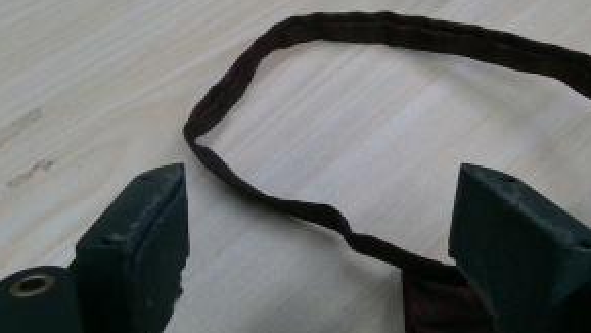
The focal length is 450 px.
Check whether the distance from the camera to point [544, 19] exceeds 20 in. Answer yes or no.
No.
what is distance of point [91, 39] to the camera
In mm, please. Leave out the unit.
198
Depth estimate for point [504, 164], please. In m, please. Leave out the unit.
0.160
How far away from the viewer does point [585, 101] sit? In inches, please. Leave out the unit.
6.8
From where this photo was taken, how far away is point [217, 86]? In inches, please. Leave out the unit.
6.9
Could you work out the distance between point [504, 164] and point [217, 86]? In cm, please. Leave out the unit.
11.1
